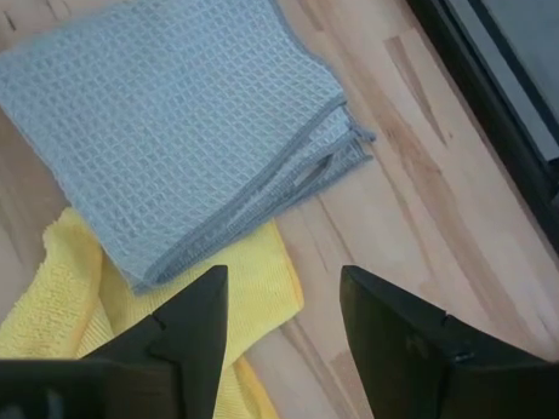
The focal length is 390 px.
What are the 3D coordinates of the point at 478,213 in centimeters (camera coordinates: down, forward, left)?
(0.3, 33.1, -16.0)

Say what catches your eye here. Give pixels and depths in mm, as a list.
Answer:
- grey towel (172, 130): 259 mm
- yellow towel (76, 313): 193 mm

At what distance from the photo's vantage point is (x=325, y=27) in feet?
1.05

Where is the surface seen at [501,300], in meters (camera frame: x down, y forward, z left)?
(0.072, 0.319, -0.172)

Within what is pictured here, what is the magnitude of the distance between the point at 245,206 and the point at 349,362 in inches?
4.94

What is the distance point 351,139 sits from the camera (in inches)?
11.88

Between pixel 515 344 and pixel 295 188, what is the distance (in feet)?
0.69

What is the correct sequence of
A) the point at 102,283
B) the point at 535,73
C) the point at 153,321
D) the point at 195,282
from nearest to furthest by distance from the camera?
the point at 153,321
the point at 195,282
the point at 102,283
the point at 535,73

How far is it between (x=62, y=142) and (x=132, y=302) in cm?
10.9

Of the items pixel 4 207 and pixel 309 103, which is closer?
pixel 4 207

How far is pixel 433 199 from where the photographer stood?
1.046 feet

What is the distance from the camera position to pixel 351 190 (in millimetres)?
295

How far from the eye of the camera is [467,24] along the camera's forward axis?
0.35 meters

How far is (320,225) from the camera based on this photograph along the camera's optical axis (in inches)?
11.04

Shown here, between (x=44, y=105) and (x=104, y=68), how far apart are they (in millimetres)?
46

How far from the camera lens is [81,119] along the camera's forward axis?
0.786 feet

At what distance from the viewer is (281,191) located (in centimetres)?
27.3

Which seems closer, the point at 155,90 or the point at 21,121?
the point at 21,121
